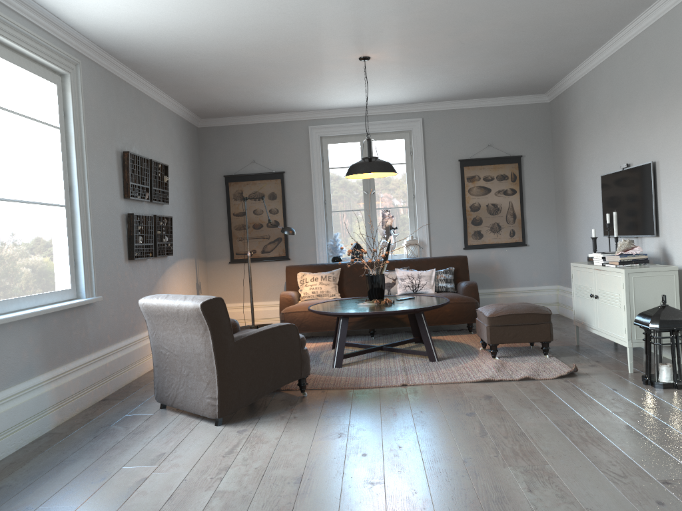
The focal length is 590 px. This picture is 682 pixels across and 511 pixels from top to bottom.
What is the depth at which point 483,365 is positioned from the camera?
475 cm

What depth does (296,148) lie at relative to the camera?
7551 millimetres

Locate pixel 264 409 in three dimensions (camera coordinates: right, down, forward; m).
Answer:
(-0.51, 1.05, 3.92)

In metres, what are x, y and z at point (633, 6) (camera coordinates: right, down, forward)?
(2.23, -1.87, 4.51)

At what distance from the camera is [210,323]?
356cm

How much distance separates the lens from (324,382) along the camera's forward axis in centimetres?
452

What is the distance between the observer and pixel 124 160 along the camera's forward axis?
203 inches

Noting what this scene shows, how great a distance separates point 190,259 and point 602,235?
4537 mm

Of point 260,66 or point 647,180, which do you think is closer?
point 647,180

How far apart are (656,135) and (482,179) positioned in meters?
2.77

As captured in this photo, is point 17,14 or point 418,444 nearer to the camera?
point 418,444

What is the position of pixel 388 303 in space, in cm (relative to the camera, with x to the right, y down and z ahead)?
(42, 46, 526)

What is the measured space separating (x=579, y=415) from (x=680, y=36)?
113 inches

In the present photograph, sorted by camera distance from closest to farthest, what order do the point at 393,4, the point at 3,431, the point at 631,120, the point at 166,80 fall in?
the point at 3,431 < the point at 393,4 < the point at 631,120 < the point at 166,80

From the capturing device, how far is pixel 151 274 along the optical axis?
18.8 ft

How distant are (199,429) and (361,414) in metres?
0.99

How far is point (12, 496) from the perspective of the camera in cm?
273

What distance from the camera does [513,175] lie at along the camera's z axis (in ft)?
24.2

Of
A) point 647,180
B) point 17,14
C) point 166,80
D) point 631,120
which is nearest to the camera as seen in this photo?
point 17,14

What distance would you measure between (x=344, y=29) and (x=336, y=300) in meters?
2.59

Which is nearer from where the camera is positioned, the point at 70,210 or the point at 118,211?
the point at 70,210

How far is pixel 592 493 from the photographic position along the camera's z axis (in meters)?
2.41

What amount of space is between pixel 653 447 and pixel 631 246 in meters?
2.14
